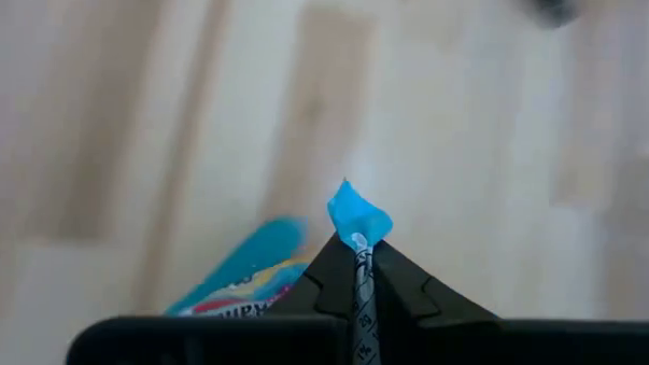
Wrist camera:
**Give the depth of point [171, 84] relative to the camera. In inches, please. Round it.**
6 inches

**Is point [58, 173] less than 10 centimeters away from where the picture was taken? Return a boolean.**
false

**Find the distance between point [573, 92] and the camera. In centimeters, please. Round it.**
23 centimeters

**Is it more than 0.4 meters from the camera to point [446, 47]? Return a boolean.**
false

